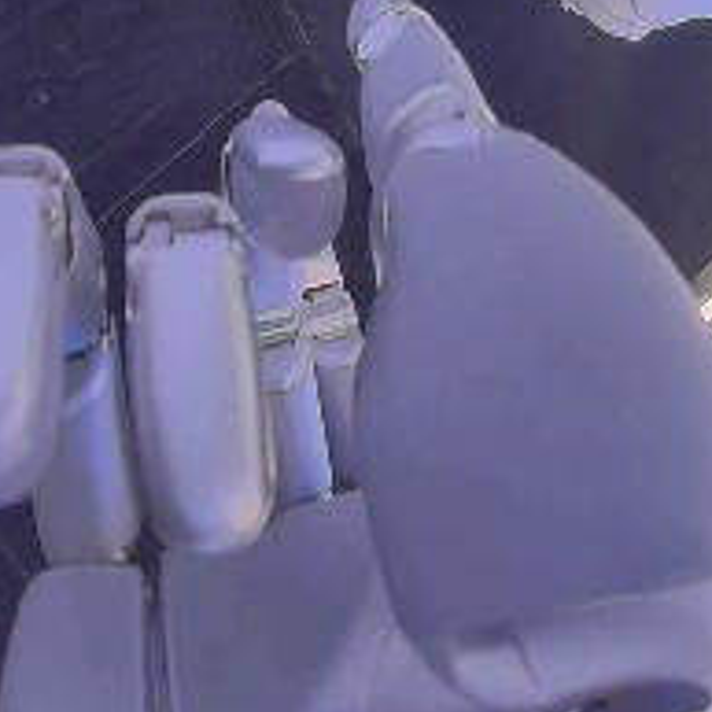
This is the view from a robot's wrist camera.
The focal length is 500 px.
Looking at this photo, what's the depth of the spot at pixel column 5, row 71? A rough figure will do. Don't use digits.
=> sixty-seven centimetres
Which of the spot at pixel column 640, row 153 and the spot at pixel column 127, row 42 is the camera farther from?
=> the spot at pixel column 640, row 153
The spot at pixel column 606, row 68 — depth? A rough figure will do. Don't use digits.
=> ninety-five centimetres
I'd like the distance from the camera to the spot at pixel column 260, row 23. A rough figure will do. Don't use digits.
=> ninety-seven centimetres
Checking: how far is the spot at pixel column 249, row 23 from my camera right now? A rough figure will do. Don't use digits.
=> ninety-six centimetres
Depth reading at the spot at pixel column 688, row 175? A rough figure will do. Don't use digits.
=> one hundred seven centimetres
